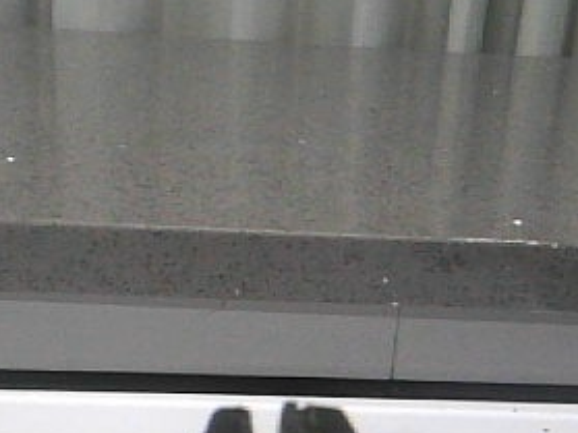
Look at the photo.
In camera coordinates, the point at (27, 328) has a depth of 21 inches.
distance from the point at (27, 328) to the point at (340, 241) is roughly 7 inches
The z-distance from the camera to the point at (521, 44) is 43 inches.
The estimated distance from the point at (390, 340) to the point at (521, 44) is 24 inches.
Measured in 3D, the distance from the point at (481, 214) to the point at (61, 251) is 9 inches.
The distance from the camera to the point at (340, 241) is 21 inches.
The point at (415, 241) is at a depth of 21 inches.
